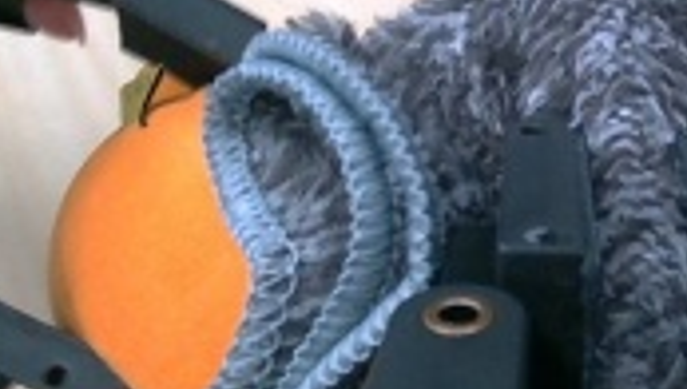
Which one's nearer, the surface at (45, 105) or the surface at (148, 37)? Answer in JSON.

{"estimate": "surface at (148, 37)"}

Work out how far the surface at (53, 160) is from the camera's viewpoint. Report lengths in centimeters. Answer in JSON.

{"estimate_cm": 33.9}

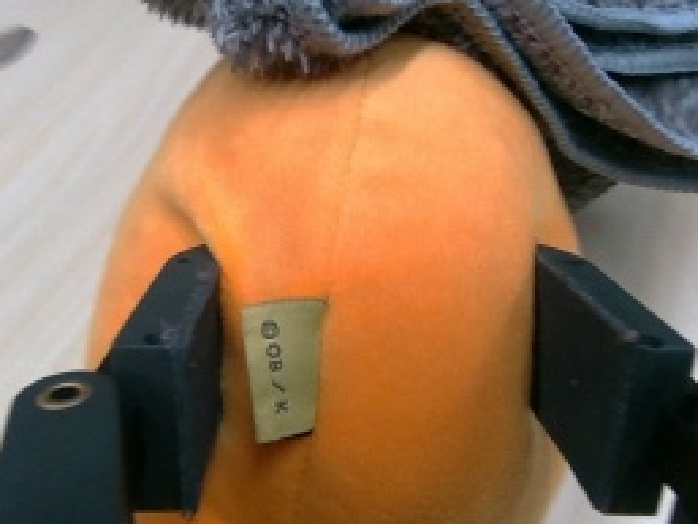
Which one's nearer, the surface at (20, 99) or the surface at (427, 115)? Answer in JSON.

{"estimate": "surface at (427, 115)"}

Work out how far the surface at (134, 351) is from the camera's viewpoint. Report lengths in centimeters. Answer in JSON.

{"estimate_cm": 6.7}

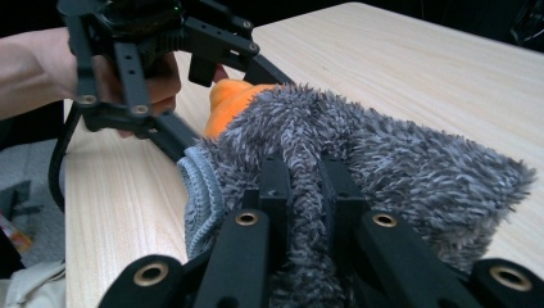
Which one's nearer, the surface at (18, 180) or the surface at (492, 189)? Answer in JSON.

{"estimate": "surface at (492, 189)"}

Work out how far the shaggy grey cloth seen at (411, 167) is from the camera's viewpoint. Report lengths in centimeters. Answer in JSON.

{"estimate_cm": 9.2}

